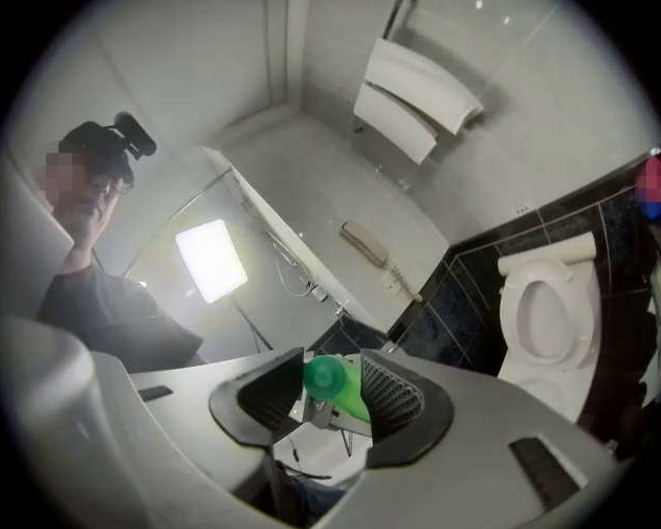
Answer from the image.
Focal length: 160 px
> Check if the spot at pixel 338,322 is closer to camera than the spot at pixel 348,300.
nope
> What distance separates the spot at pixel 419,355 from the camera in millimeters? No need to be exact. Just the number.
577
> What's the camera depth reading for the spot at pixel 263,224 in millimeters? No need to be exact. Just the number.
1119
